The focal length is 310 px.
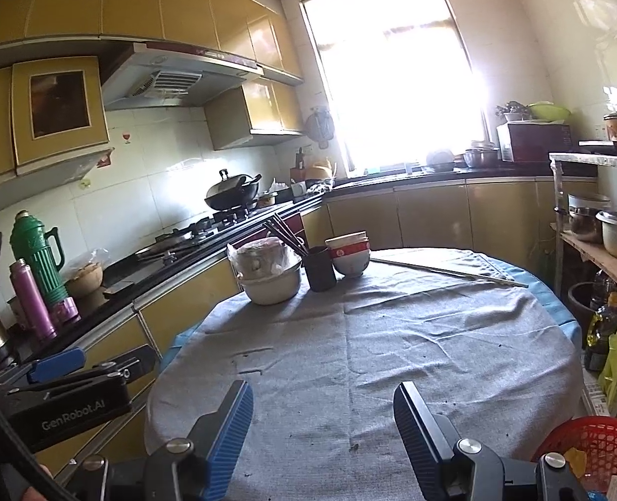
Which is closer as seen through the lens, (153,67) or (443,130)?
(153,67)

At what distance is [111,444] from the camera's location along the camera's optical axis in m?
0.538

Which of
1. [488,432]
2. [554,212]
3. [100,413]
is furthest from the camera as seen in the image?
[554,212]

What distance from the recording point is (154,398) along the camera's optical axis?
1.572 ft

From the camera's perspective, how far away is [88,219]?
1.095 metres

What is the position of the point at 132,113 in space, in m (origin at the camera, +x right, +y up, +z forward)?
(-0.931, 0.778, 1.323)

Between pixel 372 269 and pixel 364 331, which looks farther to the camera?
pixel 372 269

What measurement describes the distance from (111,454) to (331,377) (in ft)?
2.082

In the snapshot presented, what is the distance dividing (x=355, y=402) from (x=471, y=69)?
2379 mm

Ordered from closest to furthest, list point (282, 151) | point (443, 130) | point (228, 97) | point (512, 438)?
point (512, 438), point (228, 97), point (443, 130), point (282, 151)

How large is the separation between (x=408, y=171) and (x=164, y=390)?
2.022 metres

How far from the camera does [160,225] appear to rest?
1.468 meters

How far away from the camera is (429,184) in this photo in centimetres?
164.8

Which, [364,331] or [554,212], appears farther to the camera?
[554,212]

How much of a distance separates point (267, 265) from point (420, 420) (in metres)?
0.698

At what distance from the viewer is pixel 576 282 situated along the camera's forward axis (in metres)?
0.935

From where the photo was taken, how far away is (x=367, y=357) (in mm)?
467

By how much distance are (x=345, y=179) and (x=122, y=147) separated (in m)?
1.620

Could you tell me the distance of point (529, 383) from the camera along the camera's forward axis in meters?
0.293

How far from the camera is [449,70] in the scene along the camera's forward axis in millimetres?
1864

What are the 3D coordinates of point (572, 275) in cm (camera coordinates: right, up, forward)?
(112.0, -4.3, 93.8)

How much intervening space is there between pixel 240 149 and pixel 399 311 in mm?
1935

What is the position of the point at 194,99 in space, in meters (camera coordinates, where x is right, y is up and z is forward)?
(-0.700, 0.968, 1.640)
